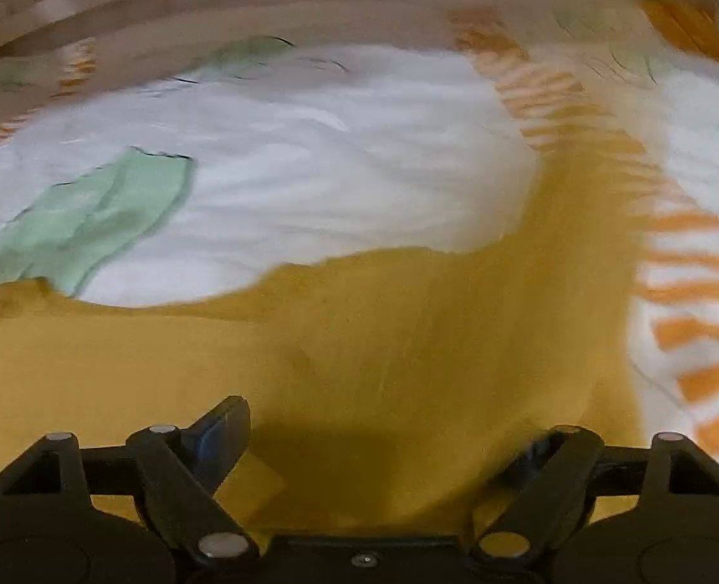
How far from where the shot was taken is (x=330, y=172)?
306mm

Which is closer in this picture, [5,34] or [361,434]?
[361,434]

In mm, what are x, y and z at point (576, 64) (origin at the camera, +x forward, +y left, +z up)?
(482, -258, 273)

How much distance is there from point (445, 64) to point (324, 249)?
41.9 centimetres

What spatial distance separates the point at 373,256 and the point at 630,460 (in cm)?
15.9

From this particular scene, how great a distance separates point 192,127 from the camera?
1.443ft

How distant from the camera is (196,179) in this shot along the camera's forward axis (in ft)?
1.069

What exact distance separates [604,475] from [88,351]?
0.661ft

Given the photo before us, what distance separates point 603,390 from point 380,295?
96mm

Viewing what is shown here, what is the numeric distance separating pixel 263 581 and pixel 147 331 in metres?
0.165

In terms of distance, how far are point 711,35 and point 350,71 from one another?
676 mm

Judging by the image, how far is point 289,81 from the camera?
1.709 feet

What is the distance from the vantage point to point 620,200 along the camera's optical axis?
0.825 ft

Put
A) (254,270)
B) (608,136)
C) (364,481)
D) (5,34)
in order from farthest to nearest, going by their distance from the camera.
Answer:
(5,34), (608,136), (254,270), (364,481)

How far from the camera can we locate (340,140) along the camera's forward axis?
1.156 ft

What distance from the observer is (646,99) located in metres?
0.384

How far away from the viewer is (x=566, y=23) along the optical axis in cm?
67.7

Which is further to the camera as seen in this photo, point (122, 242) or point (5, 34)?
point (5, 34)

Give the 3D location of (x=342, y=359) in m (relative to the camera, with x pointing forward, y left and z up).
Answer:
(0.173, 0.006, -0.025)

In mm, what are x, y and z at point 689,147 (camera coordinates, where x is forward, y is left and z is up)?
(302, -262, 116)

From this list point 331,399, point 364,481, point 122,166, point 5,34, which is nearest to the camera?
point 364,481

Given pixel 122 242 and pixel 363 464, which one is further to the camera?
pixel 122 242

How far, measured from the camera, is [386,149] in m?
0.332
